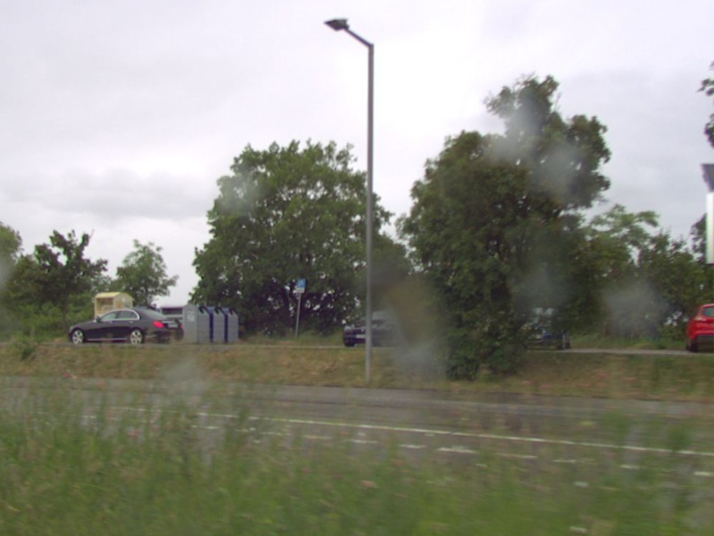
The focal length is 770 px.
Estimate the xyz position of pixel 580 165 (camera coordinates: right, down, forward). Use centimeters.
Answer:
(447, -199, 1648)

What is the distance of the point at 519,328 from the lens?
60.0ft

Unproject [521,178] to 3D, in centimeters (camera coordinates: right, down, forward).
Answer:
(341, -181, 1691)

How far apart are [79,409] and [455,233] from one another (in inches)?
526

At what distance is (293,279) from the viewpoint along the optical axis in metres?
35.2

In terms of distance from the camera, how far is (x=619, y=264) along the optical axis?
1705cm

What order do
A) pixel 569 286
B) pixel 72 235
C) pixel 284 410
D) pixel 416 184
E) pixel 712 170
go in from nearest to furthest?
pixel 284 410, pixel 712 170, pixel 569 286, pixel 416 184, pixel 72 235

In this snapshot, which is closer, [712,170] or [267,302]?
[712,170]

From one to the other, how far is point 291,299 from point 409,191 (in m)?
17.0

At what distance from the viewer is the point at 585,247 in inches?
676

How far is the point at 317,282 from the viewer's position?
119ft

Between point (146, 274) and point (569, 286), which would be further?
point (146, 274)

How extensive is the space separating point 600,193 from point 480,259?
300 cm

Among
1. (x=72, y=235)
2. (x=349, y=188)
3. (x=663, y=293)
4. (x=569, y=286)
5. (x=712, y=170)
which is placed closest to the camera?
(x=712, y=170)

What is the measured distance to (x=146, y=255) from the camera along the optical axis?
41.0m

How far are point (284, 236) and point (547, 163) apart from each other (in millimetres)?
20535

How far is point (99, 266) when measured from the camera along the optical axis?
34.2m

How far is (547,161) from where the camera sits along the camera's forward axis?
16.6m

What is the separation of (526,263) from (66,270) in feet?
76.7

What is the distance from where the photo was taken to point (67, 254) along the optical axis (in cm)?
3460

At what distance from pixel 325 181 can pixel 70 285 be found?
1285cm

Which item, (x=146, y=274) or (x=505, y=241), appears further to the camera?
(x=146, y=274)

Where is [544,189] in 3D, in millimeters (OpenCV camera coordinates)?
(3895, -1587, 16995)
